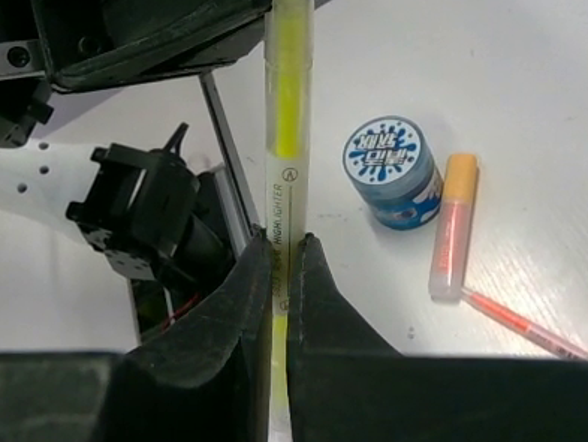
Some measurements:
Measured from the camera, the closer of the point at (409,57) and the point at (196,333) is the point at (196,333).
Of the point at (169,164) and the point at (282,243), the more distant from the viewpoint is the point at (169,164).
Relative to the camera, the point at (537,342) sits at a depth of 391 mm.
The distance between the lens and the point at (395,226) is 470 mm.
